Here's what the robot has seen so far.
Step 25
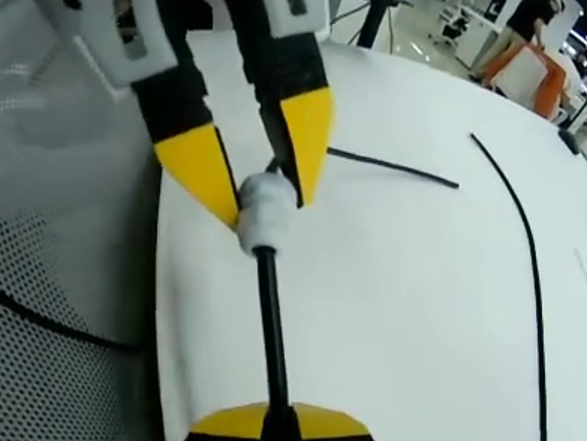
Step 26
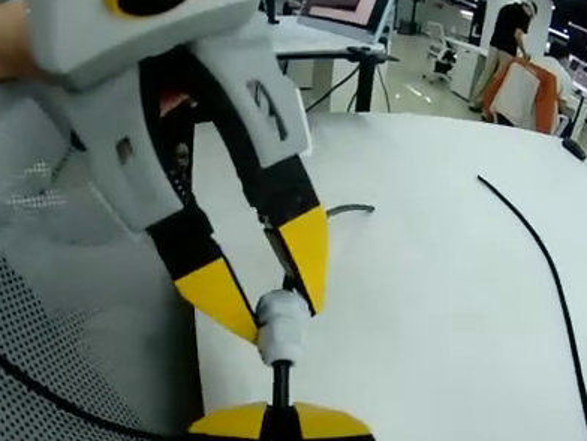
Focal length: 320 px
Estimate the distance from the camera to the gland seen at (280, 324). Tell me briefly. Close to 5 inches.
